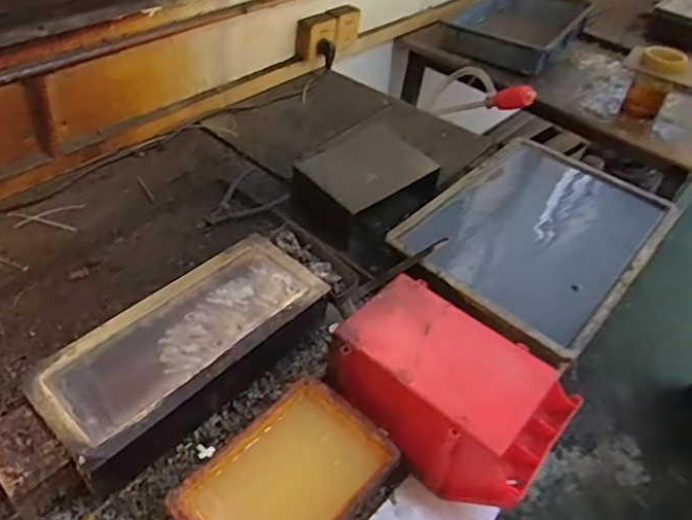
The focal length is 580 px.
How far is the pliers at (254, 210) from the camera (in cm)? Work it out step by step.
Opposite edges: (203, 227), (288, 192)
True span across the view ≈ 14.8 cm
Span in pixels = √((288 − 203)² + (227 − 192)²) = 92 px
Depth = focal length × true span ÷ span in pixels = 580 × 14.8 ÷ 92 = 93.3 cm
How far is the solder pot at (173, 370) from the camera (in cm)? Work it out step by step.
Opposite edges: (59, 443), (291, 256)
True span across the view ≈ 34.9 cm
Span in pixels = √((291 − 59)² + (443 − 256)²) = 298 px
Depth = focal length × true span ÷ span in pixels = 580 × 34.9 ÷ 298 = 67.9 cm
